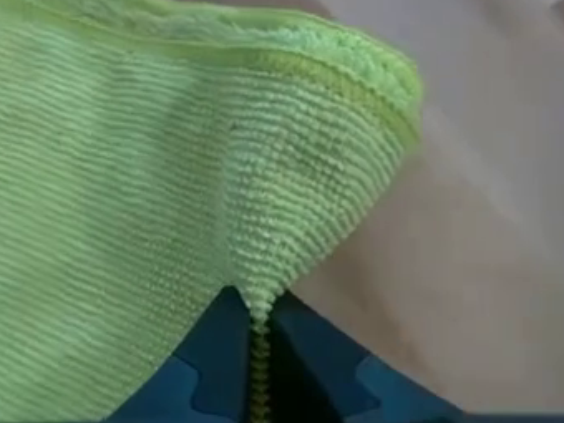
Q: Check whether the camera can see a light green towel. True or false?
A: True
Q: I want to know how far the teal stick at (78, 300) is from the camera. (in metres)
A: Not visible
